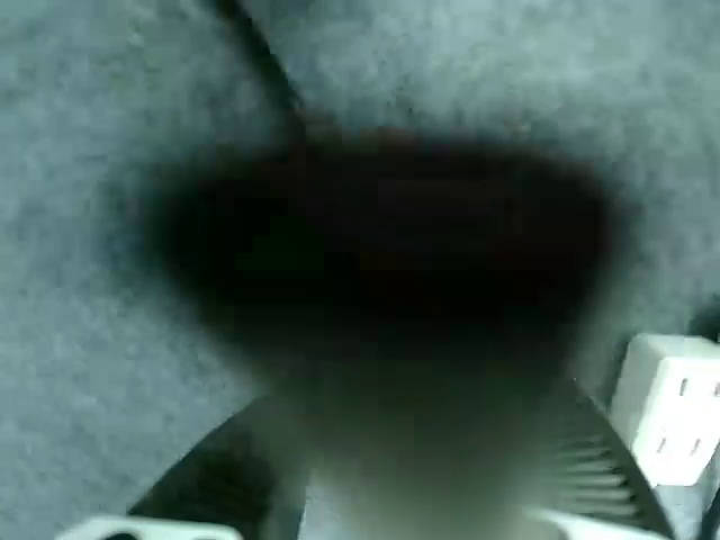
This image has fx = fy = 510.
**From this vantage point, how far off is the spot at pixel [186, 183], in inches?**
6.1 inches.

**Tell me the distance between the camera and the spot at pixel [507, 266]. In inches, please.**
Approximately 6.8 inches.

**Is the spot at pixel [225, 523] farther from the camera than the spot at pixel [84, 74], or is it the other way around?**
The spot at pixel [84, 74] is the more distant one.

**Estimate depth: the spot at pixel [540, 34]. In inches, please.**
Roughly 6.1 inches.

**What's the camera's distance to the spot at pixel [242, 97], in inches?**
Looks like 5.9 inches.

**Find the depth of the spot at pixel [262, 194]. In inches, please.**
Approximately 6.2 inches.

**how far between the spot at pixel [225, 523] and the spot at pixel [186, 183]
In inches, please.**
About 4.2 inches apart.

